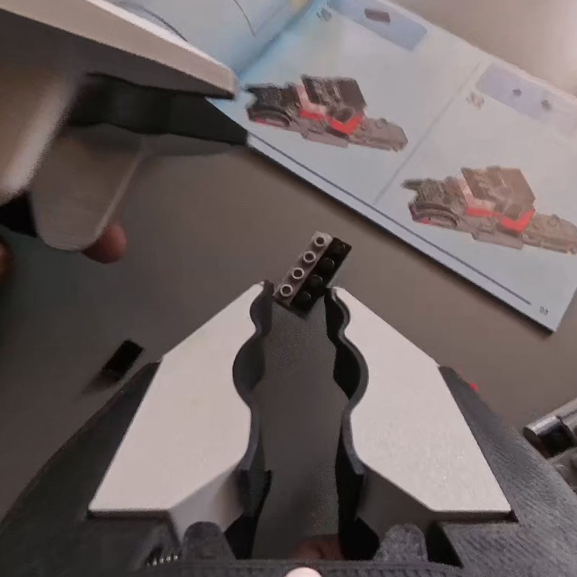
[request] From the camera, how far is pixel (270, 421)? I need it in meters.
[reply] Roughly 0.150 meters
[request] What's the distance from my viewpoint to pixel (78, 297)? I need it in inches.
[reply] Roughly 6.7 inches
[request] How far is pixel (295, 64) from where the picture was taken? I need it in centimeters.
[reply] Roughly 21.8 centimeters
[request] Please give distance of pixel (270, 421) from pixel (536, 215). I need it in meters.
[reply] Roughly 0.154 meters
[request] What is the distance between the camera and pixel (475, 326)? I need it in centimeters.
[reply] Roughly 16.4 centimeters
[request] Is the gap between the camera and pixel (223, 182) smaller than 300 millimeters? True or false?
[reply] True
